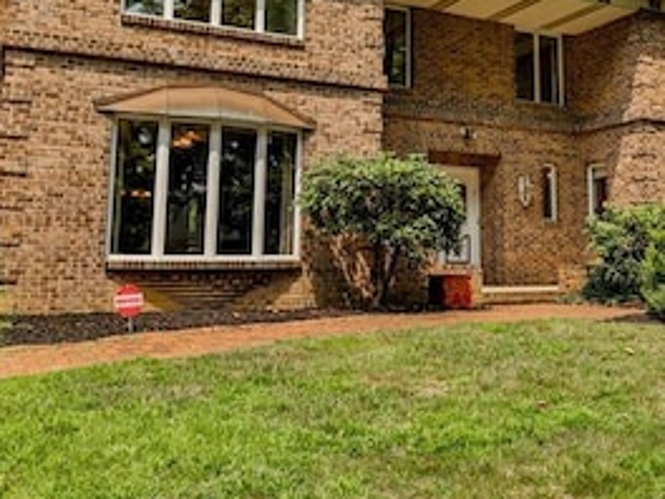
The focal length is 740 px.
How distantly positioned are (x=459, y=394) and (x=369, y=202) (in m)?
5.44

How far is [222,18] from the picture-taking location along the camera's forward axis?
1113 cm

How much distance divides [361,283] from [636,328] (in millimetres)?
4555

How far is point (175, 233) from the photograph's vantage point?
35.5 ft

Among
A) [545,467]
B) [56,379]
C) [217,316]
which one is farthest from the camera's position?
[217,316]

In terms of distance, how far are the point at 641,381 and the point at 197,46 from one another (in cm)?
789

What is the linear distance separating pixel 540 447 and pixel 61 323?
6940 millimetres

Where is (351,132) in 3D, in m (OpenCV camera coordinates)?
(0.35, -1.90, 11.75)

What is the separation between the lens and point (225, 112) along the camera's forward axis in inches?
422

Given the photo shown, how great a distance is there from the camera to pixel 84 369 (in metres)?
6.87

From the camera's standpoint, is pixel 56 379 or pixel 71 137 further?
pixel 71 137

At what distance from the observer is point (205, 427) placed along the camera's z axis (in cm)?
505

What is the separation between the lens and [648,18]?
14032 mm

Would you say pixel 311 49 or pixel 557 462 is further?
pixel 311 49

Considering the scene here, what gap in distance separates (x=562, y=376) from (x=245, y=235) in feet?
20.3

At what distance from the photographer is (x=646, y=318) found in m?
9.54

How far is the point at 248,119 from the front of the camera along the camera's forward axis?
427 inches

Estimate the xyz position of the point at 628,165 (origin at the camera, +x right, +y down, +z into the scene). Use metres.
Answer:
(6.04, -1.70, 14.22)

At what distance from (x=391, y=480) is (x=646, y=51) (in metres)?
12.7

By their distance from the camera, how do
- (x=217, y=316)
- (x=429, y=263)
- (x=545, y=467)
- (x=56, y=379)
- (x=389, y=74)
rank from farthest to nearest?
(x=389, y=74) → (x=429, y=263) → (x=217, y=316) → (x=56, y=379) → (x=545, y=467)

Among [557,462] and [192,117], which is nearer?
[557,462]

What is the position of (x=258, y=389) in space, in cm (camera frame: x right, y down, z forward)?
(-50, 100, 588)

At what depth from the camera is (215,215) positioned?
10999 mm
